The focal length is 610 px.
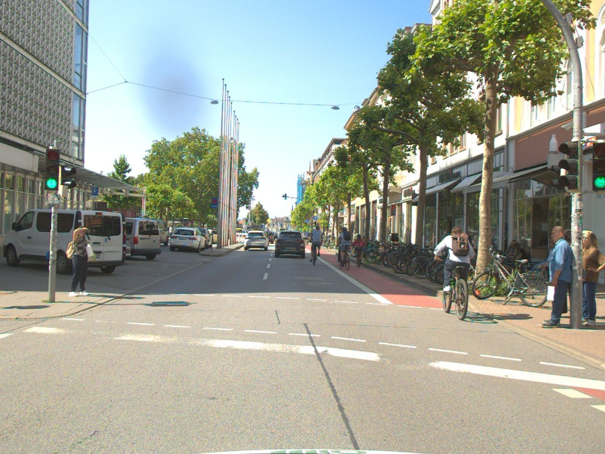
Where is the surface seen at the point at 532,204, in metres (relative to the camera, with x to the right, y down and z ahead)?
(10.08, -0.92, 27.05)

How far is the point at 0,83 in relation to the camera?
2712cm

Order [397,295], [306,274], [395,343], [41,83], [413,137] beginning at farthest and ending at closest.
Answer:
[41,83], [413,137], [306,274], [397,295], [395,343]

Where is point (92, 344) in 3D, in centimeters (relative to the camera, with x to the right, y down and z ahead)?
(-281, 150, 810)

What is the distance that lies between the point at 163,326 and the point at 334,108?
3074 cm

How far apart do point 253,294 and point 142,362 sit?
25.5 feet

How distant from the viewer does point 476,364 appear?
748cm

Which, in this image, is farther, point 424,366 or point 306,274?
point 306,274

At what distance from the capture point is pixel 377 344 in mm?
8508

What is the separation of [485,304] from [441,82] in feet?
24.2

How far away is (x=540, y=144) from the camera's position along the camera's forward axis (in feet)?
80.2

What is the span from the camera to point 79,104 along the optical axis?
3850 centimetres

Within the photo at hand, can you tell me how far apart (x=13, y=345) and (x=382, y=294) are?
31.6ft

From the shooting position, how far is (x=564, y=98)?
75.8 ft

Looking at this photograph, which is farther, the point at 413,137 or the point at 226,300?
the point at 413,137

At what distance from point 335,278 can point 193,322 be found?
10848mm

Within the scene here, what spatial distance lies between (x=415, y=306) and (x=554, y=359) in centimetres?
536

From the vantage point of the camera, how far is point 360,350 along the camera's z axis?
7.83 metres

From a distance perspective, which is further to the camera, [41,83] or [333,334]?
[41,83]

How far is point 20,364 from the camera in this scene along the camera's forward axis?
22.5 feet

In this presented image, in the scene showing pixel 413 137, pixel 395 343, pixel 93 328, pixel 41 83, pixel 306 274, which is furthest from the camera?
pixel 41 83

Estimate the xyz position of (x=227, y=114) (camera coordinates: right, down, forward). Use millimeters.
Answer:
(-5882, -8380, 47546)

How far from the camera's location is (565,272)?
11032 millimetres
